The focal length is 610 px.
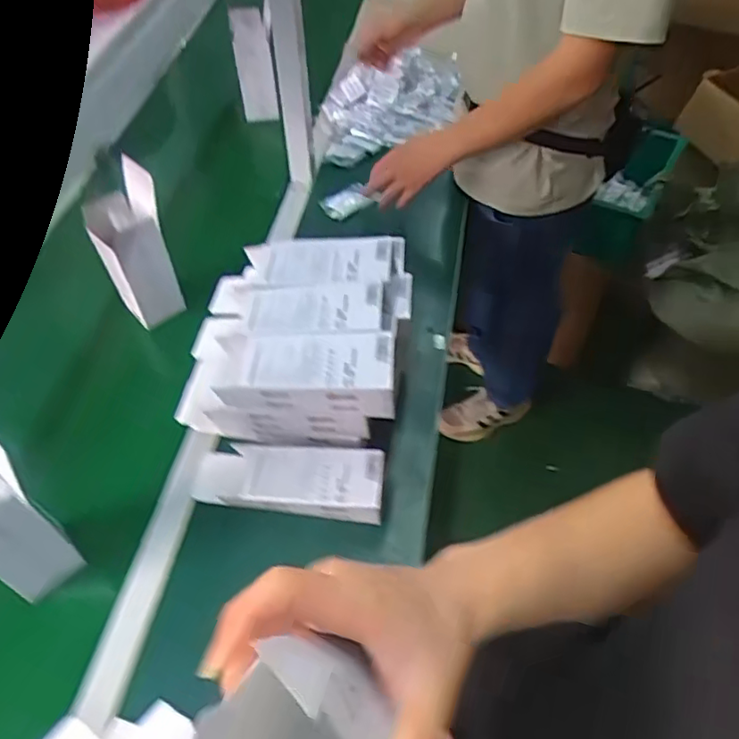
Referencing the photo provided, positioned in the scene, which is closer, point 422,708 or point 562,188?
point 422,708

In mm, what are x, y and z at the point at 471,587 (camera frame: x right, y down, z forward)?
(57, 122, 343)

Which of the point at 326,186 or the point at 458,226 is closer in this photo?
the point at 326,186

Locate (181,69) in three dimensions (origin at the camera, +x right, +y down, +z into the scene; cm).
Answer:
(-37.9, -60.7, 124.1)

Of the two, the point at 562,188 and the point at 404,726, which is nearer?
the point at 404,726

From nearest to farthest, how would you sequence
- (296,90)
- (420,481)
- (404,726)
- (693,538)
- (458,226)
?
(404,726) < (693,538) < (420,481) < (296,90) < (458,226)

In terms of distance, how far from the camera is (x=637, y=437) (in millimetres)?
1649

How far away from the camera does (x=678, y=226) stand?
1413 mm

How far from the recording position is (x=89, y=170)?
3.544 feet

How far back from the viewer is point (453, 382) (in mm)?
1773

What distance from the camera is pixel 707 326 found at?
1452 millimetres

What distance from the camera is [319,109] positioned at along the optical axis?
119.0 centimetres

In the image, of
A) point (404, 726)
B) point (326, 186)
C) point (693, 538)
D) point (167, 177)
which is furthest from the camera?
point (167, 177)

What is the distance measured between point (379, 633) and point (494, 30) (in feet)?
3.25

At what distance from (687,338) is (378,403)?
3.664ft

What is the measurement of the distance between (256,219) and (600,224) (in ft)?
2.74

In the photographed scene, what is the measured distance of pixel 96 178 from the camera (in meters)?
1.09

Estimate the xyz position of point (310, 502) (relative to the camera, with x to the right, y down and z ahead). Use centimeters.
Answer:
(-6.8, 15.3, 70.7)

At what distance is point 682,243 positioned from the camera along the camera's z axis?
1.43 meters

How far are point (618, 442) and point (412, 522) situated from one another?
1.04 metres

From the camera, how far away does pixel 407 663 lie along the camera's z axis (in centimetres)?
28.2

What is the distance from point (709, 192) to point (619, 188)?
0.618ft

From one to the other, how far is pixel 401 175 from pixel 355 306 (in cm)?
44.4
